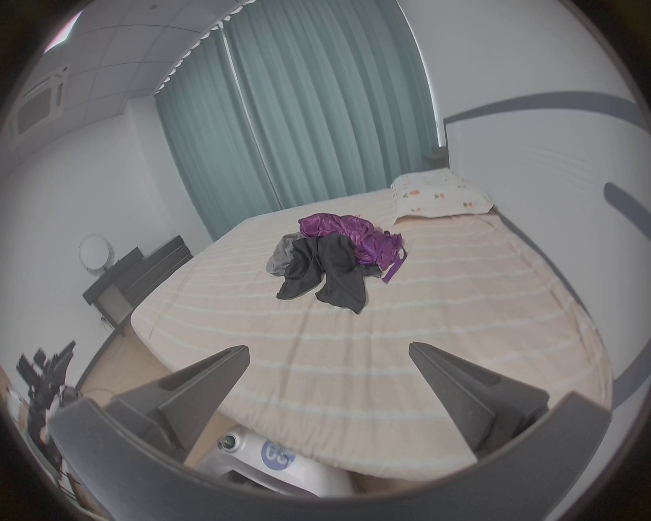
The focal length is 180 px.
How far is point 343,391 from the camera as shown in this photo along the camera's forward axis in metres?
0.261

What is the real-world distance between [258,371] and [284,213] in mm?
1363

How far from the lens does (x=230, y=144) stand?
5.402ft

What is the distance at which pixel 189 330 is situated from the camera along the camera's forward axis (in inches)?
20.08

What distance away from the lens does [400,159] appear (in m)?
1.381

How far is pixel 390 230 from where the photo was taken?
0.686m

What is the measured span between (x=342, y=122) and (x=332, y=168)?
0.426 m

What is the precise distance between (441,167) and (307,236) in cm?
121.5

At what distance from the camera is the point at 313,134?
1.410 m

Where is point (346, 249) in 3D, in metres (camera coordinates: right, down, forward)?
(0.065, -0.033, 0.525)

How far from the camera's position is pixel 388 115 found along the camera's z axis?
3.823ft

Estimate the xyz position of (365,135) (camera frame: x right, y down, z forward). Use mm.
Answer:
(350, -1085, 1307)

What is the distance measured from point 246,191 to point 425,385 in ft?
7.669

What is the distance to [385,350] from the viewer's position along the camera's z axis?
30.5 centimetres

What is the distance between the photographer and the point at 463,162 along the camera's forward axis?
723 millimetres

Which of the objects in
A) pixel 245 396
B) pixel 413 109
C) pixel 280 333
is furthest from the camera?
pixel 413 109

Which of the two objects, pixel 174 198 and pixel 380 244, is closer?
pixel 380 244

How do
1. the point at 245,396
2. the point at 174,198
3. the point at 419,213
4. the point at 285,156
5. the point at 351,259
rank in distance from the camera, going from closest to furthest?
the point at 245,396
the point at 351,259
the point at 419,213
the point at 285,156
the point at 174,198

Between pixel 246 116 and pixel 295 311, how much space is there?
6.686 feet

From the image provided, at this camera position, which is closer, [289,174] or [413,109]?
[413,109]

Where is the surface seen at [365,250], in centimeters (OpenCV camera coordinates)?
(12.8, -3.2, 55.0)

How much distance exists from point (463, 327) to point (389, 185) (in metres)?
1.544

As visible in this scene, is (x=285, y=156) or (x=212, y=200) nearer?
(x=285, y=156)
